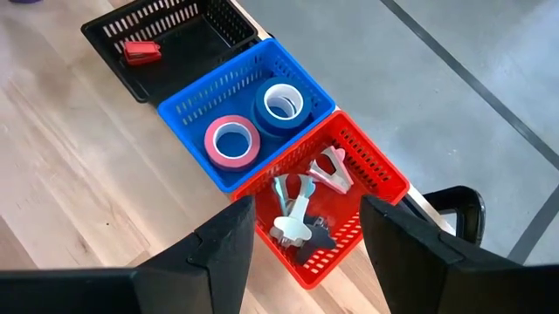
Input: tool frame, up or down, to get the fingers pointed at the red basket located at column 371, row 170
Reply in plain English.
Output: To aim directly at the red basket located at column 371, row 170, the end effector must shift, in its own frame, down.
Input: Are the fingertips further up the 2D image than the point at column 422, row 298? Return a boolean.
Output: True.
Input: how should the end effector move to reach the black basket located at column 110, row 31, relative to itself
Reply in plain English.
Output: You'd move 20.5 cm left, 7.9 cm up and 24.3 cm forward.
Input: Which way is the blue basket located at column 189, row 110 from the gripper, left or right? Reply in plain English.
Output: The blue basket located at column 189, row 110? left.
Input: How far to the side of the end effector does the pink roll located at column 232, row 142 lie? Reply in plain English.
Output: Roughly 7.2 cm left.
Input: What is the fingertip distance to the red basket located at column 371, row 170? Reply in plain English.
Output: The red basket located at column 371, row 170 is 22.6 cm away.
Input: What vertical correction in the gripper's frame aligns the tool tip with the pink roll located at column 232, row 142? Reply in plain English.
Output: For the arm to point straight at the pink roll located at column 232, row 142, its up/down shift in the end effector's frame is 4.3 cm down.
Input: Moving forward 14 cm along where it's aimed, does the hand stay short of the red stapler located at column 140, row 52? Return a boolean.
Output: true
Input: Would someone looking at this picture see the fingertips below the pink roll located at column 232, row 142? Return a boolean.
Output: True.
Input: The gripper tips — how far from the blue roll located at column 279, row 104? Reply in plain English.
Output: About 23.8 cm from the blue roll located at column 279, row 104.
